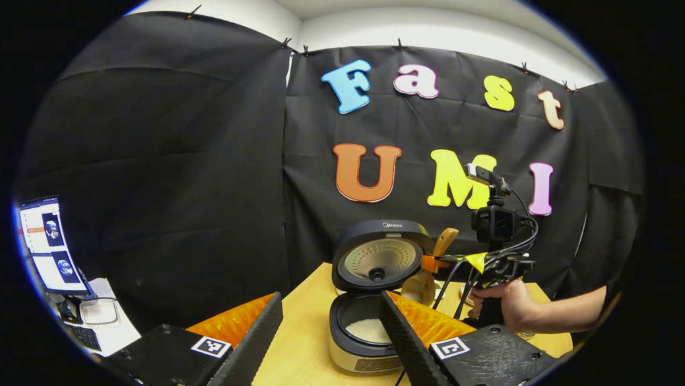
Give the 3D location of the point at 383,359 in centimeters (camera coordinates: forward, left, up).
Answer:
(25.8, -7.7, -33.5)

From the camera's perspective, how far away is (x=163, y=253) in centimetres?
51.9

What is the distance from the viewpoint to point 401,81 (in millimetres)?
870

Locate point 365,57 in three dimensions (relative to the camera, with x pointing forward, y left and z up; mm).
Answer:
(895, -122, 822)

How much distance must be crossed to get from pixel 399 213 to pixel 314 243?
459 mm

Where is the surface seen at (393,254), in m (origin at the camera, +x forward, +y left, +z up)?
(0.431, -0.112, -0.151)

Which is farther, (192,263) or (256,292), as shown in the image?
(256,292)

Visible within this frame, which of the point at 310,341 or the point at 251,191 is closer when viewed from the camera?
the point at 310,341

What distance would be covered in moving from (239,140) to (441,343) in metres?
0.914

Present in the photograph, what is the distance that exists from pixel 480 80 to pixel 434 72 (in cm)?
25.0

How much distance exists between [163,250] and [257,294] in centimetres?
54.5

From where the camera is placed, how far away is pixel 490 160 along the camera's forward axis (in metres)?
0.796

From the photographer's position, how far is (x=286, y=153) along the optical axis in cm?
101.3

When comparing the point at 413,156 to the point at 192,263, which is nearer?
the point at 192,263

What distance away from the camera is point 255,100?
2.633 ft

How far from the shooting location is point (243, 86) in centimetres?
73.1

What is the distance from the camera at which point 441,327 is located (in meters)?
0.081

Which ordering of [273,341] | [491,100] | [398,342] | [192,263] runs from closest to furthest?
[398,342] < [273,341] < [192,263] < [491,100]

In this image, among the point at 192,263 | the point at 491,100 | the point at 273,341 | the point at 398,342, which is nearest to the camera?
the point at 398,342

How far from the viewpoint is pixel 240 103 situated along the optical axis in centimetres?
74.1

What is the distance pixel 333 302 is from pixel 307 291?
9.66 inches

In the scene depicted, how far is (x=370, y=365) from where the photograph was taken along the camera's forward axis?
10.38 inches

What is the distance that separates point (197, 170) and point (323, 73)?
82.1cm
